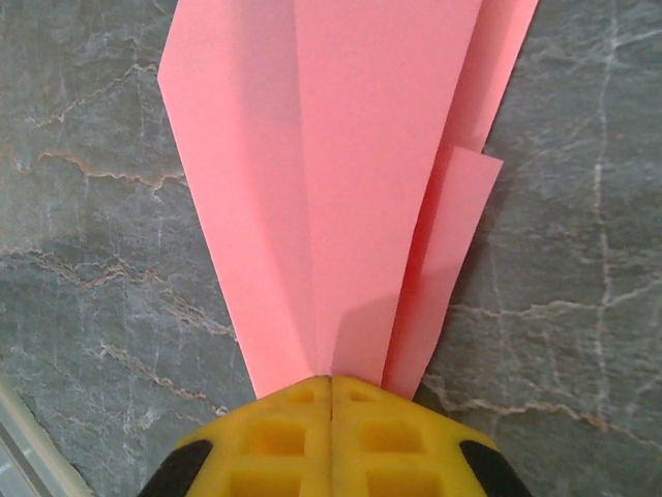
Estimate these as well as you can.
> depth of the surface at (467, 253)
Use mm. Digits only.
80
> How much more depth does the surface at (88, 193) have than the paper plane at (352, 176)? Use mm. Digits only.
61
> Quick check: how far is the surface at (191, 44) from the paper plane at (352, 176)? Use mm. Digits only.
71
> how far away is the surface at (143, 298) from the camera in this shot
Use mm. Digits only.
133
